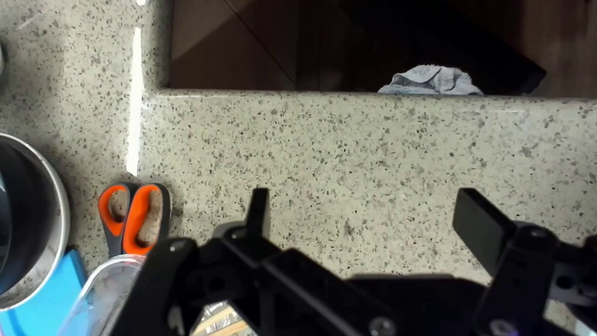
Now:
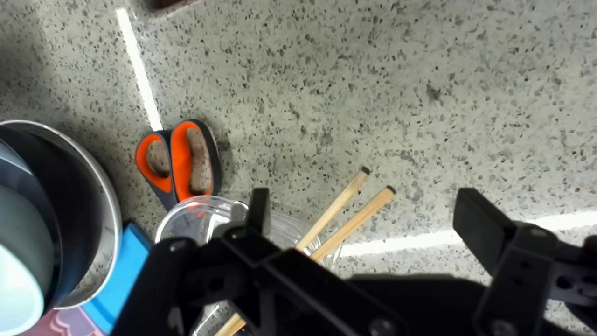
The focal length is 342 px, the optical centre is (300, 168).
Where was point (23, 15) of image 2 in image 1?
[51, 51]
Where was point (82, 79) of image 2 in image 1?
[80, 117]
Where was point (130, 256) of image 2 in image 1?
[61, 279]
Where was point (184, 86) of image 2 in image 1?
[163, 154]
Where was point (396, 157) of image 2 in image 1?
hidden
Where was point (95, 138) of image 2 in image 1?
[71, 167]
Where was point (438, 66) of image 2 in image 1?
[357, 210]
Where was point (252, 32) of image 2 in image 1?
[229, 134]
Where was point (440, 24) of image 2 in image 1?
[366, 181]
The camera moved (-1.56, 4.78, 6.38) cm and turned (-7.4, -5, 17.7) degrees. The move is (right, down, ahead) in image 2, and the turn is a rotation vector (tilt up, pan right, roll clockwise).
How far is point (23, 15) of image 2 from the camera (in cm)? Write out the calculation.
In image 1: (51, 51)
Lens distortion: small
With the camera's turn undone = (51, 51) rotated by (7.4, 5, -17.7) degrees = (56, 86)
Disparity in y = 86 - 15 = 71 px
Pixels from centre = 86 - 168 = -82 px
Depth = (focal length * move down - pixels from centre * move ahead) / disparity = (342 * 4.78 - (-82) * 6.38) / 71 = (1634.76 - (-523.16)) / 71 = 2157.92 / 71 = 30.4 cm
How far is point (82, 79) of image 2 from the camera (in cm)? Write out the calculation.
In image 1: (80, 117)
Lens distortion: small
With the camera's turn undone = (80, 117) rotated by (7.4, 5, -17.7) degrees = (106, 139)
Disparity in y = 139 - 79 = 60 px
Pixels from centre = 139 - 168 = -29 px
Depth = (focal length * move down - pixels from centre * move ahead) / disparity = (342 * 4.78 - (-29) * 6.38) / 60 = (1634.76 - (-185.02)) / 60 = 1819.78 / 60 = 30.3 cm
